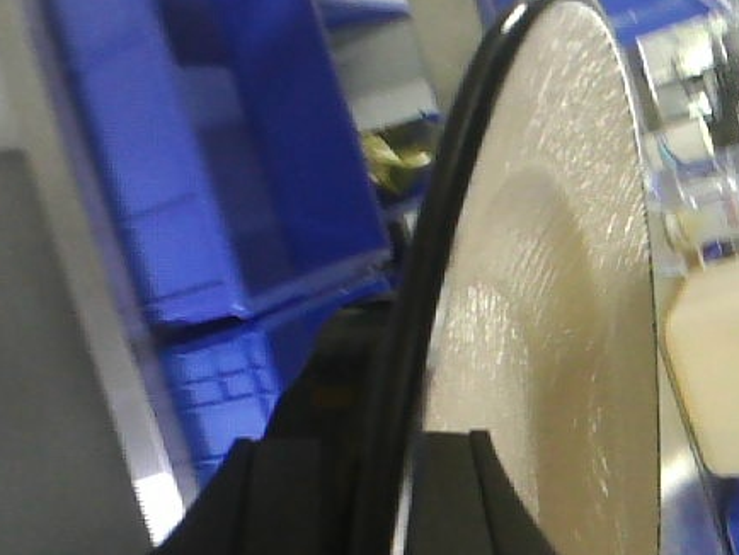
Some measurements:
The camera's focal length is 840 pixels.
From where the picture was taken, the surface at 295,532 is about 90 millimeters away.
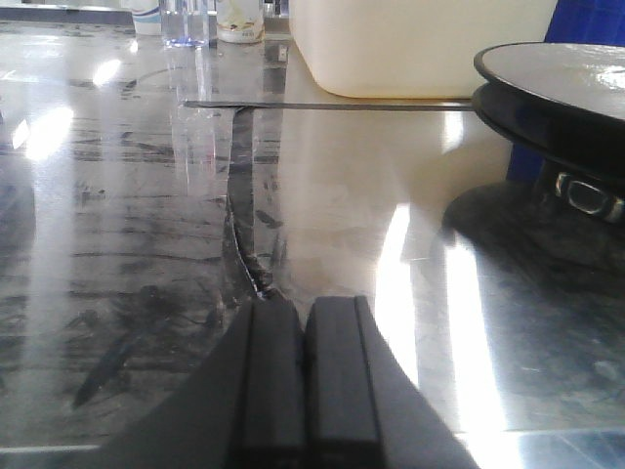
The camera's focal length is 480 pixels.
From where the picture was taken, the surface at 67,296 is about 201 millimeters away.
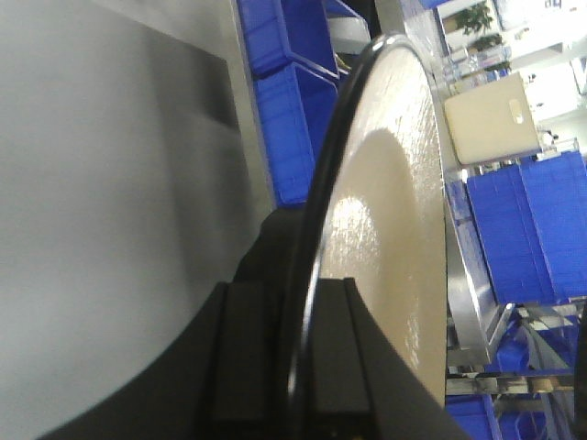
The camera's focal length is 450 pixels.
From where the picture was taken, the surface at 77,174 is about 1033 millimeters away.
